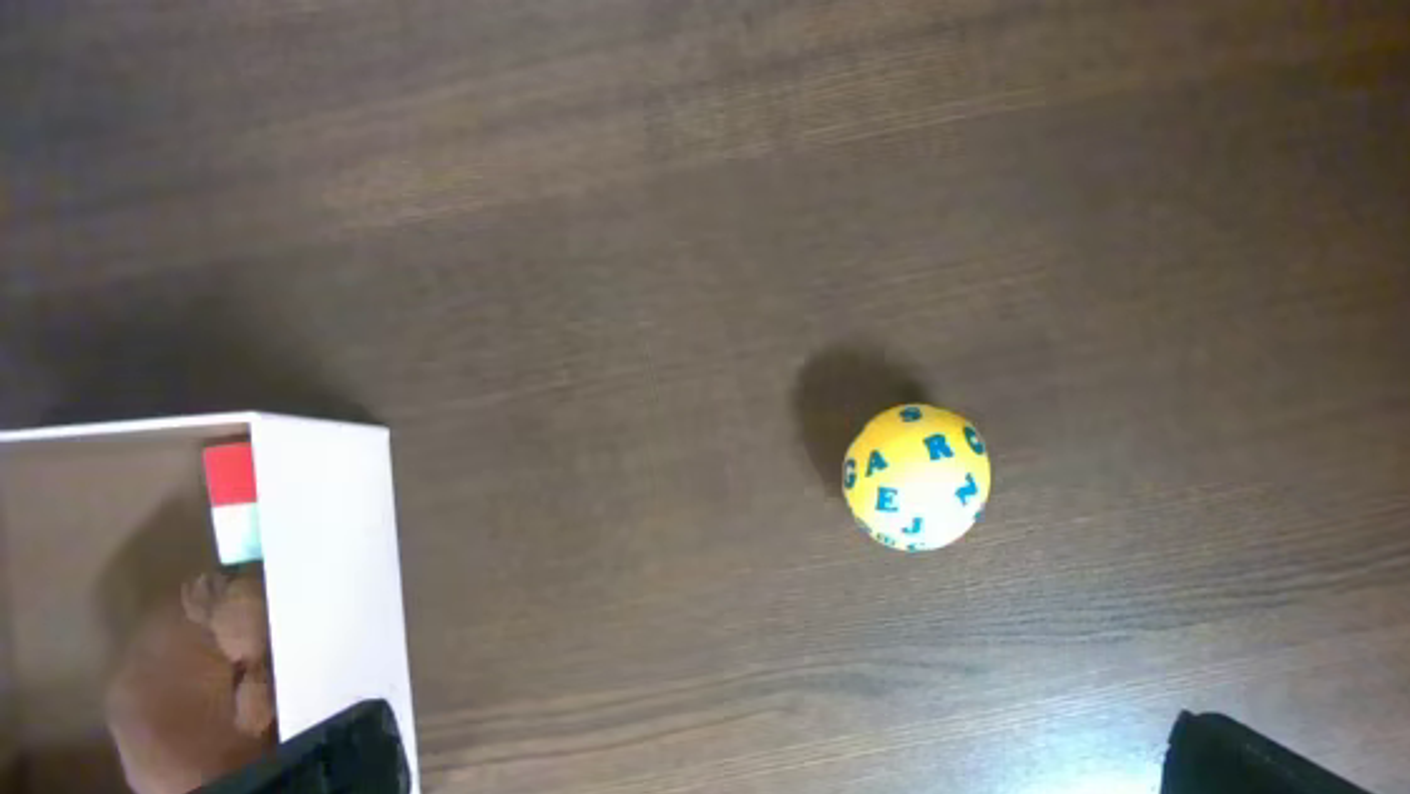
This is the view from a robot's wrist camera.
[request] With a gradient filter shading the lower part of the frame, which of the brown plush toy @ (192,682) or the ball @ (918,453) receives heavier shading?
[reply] The brown plush toy
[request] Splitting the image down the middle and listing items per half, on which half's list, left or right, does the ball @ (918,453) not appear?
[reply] Left
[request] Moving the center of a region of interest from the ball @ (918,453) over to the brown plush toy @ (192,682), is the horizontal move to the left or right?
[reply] Left
